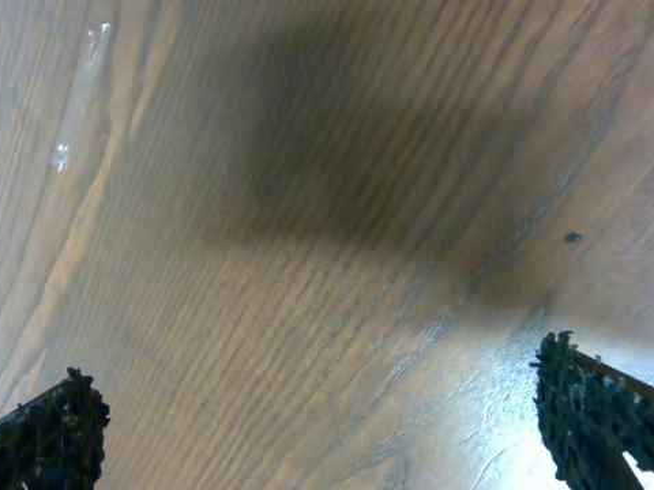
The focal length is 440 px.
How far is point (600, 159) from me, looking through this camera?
About 130 millimeters.
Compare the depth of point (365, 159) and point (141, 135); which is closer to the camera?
Point (365, 159).
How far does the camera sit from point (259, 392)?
About 187 millimeters.
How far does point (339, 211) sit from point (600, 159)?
About 82 millimeters.
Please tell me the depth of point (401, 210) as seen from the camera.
About 155 millimeters.
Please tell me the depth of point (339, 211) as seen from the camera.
About 165 millimeters.
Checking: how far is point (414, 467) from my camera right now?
About 160 millimeters.
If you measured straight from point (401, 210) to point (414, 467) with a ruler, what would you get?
About 92 millimeters.
